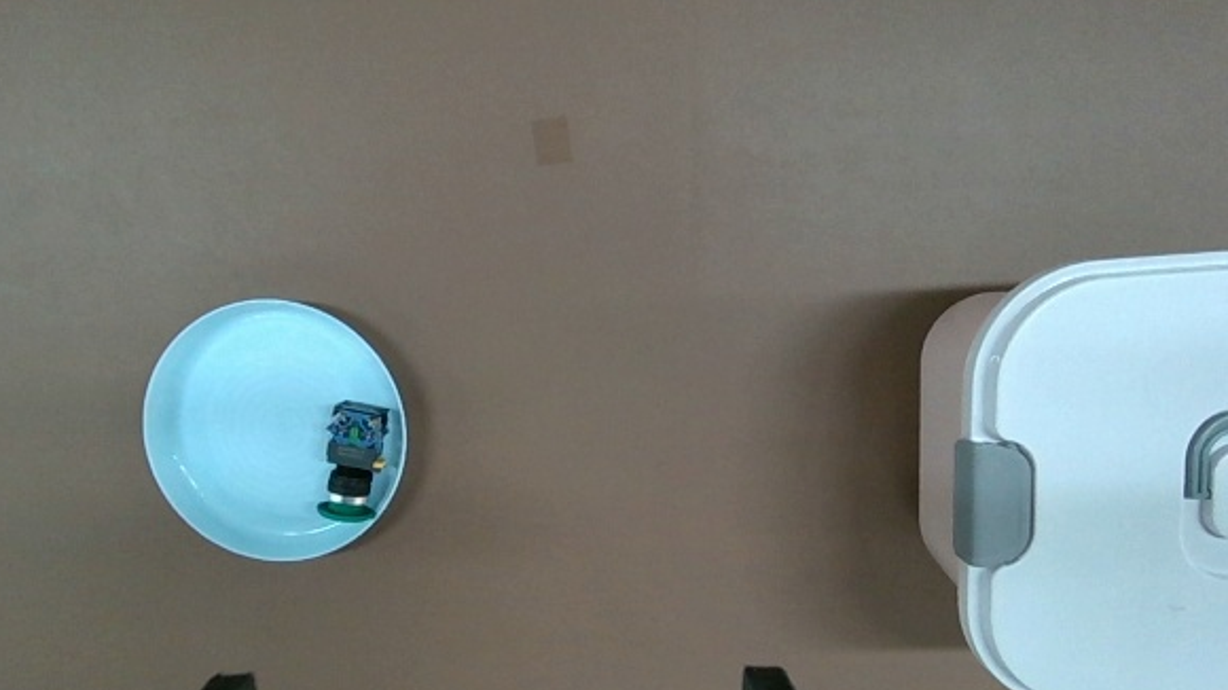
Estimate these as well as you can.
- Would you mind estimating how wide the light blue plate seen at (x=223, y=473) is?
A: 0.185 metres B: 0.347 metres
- A
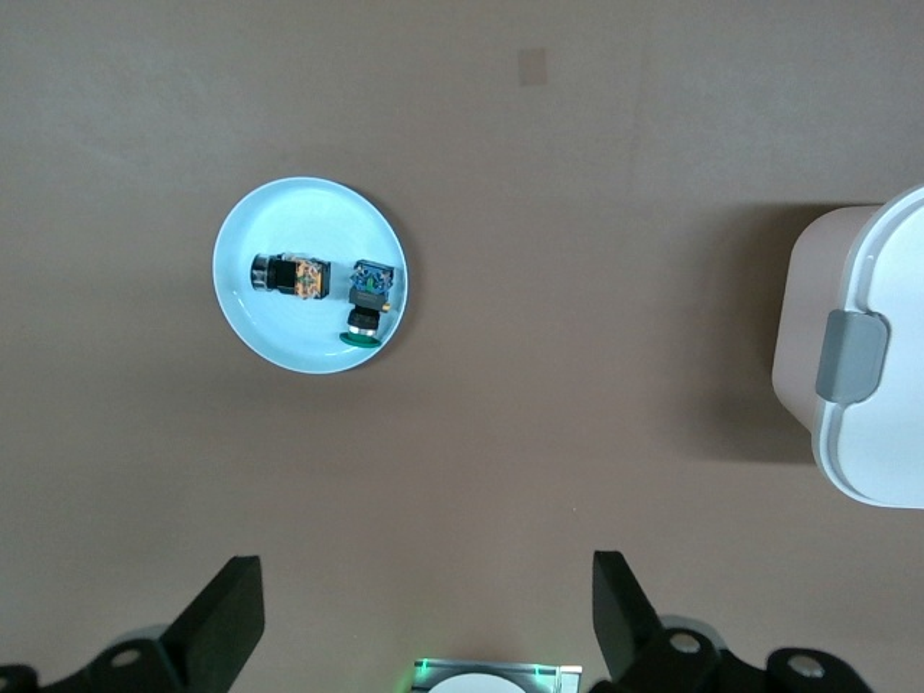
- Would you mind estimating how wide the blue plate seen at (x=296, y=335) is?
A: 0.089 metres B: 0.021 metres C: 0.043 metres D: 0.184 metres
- D
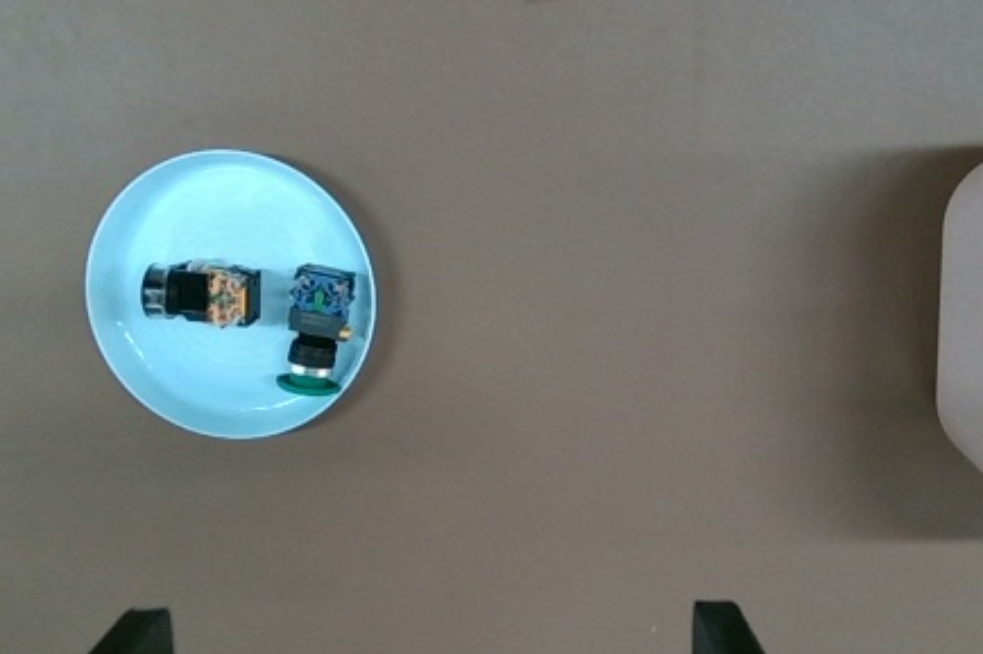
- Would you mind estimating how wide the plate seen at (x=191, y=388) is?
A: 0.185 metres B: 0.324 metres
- A
